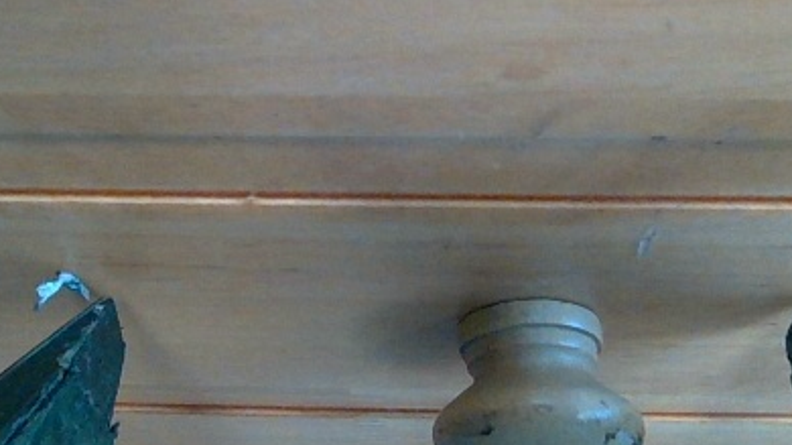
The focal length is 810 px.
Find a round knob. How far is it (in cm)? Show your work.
Position in the image: (537, 395)
Endpoints: (455, 397), (624, 397)
Apparent size = 624 - 455 = 169 px
Actual size ≈ 2.0 cm
Depth = focal length × actual size / apparent size = 810 × 2.0 / 169 = 9.6 cm
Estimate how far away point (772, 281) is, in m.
0.095
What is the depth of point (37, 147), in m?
0.074
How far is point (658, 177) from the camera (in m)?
0.077
